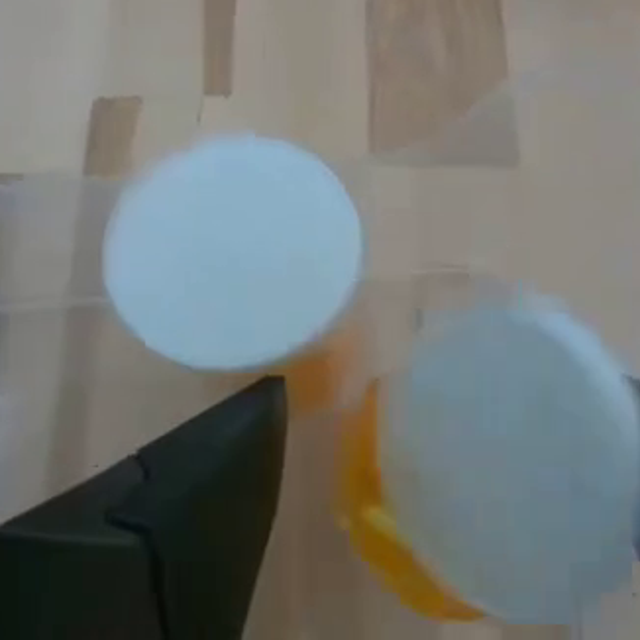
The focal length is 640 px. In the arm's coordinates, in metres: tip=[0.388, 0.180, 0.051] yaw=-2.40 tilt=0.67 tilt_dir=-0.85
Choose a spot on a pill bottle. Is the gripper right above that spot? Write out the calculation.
Pill bottle: pixel (509, 452)
Going straight down, the gripper lands at: (445, 400)
Error right in the image ≈ 0.007 m
Error up in the image ≈ -0.010 m
Image right, in the arm's axes = (cos(yaw), sin(yaw)) = (cos(-2.40), sin(-2.40)) = (-0.737, -0.675)
Image up, in the arm's axes = (-sin(yaw), cos(yaw)) = (0.675, -0.737)
Move = error right × image right + error up × image up = 0.007 × (-0.737, -0.675) + (-0.010) × (0.675, -0.737) = (-0.012, 0.003) m
New position = tip + move = (0.388, 0.180) + (-0.012, 0.003) = (0.376, 0.183) m
Length of the move = √((-0.012)² + 0.003²) = 0.012 m
Lined up (within 0.02 m)? 0.012 < 0.02, so yes
